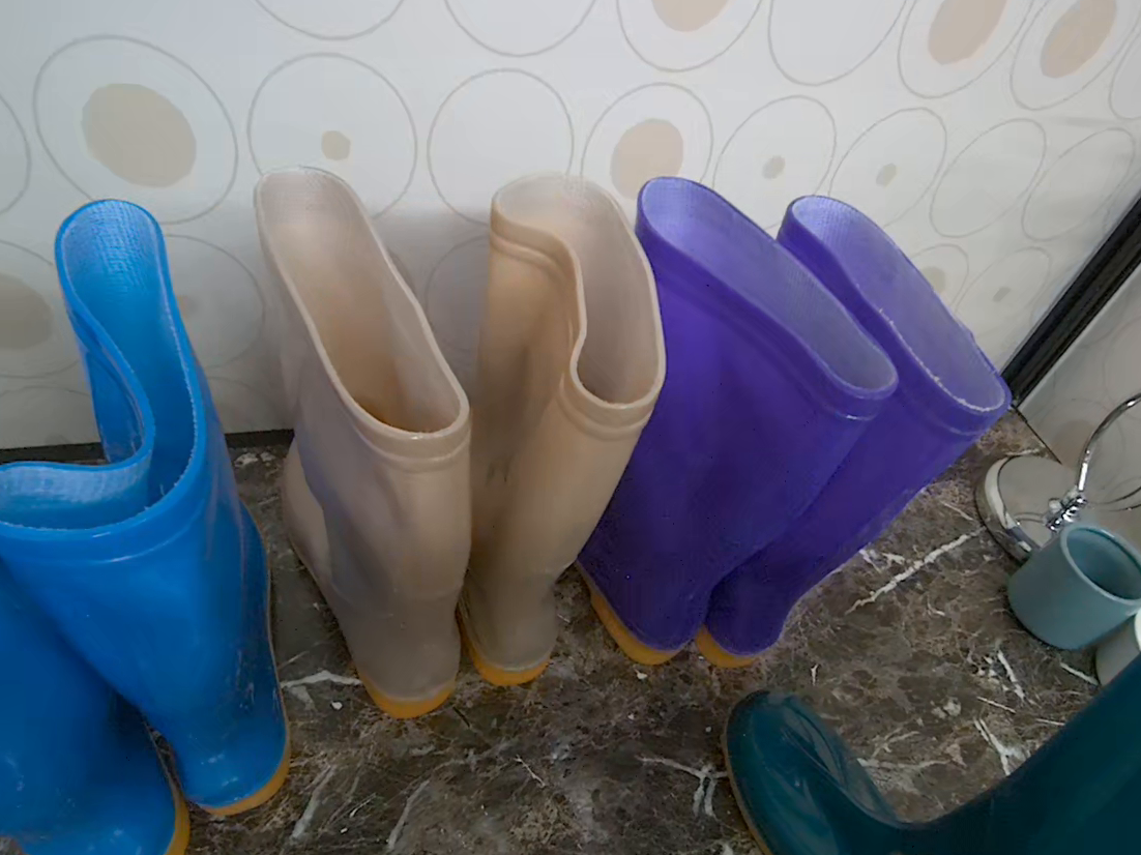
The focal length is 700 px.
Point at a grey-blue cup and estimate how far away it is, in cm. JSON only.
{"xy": [1080, 585], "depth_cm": 54.0}
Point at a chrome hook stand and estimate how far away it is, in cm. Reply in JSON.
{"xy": [1032, 495], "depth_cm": 67.4}
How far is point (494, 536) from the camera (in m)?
0.364
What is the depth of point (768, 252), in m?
0.337
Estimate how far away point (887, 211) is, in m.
0.624
